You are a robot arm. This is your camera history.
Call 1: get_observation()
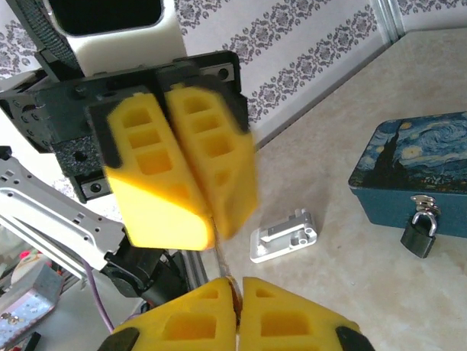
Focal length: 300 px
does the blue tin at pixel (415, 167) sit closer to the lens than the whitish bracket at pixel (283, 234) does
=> yes
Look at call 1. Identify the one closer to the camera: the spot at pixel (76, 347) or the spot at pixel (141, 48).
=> That would be the spot at pixel (141, 48).
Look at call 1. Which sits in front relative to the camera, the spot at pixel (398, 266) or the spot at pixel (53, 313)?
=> The spot at pixel (398, 266) is nearer.
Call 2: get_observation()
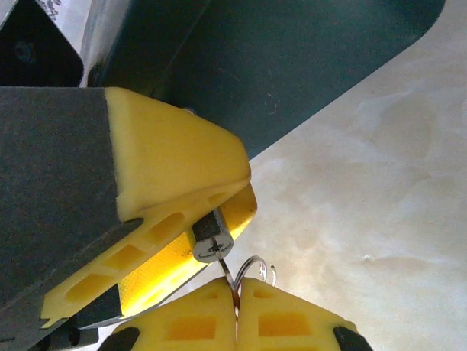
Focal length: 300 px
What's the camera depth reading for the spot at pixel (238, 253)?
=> I'd say 15.6 cm.
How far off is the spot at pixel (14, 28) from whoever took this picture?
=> The depth is 12.2 cm.
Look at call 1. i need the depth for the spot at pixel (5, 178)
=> About 38.7 cm from the camera.
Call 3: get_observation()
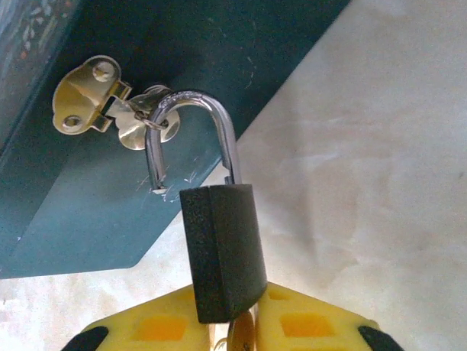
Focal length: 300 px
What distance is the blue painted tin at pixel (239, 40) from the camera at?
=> Close to 9.3 cm.
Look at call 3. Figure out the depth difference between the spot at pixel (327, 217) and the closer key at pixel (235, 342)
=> About 2.4 cm further away.
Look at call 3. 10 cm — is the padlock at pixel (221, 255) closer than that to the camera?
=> yes
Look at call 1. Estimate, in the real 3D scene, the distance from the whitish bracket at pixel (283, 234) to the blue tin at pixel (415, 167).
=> Approximately 19.8 cm.
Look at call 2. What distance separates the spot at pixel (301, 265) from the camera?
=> Estimated at 13.0 cm.
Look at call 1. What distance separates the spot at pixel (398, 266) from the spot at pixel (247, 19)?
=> They're about 59.8 cm apart.
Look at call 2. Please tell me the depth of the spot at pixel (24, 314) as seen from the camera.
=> I'd estimate 5.9 cm.
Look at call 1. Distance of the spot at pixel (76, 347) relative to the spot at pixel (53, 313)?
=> ~20.8 cm
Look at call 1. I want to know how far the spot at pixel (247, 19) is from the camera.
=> I'd estimate 68.8 cm.
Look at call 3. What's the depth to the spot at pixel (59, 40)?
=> Roughly 6.3 cm from the viewpoint.
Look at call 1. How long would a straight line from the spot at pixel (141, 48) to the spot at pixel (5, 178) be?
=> That's roughly 36.0 cm.
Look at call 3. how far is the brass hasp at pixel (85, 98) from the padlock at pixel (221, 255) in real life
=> It comes to 4.9 cm.
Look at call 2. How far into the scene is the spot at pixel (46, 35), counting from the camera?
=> It's roughly 13.3 cm from the lens.
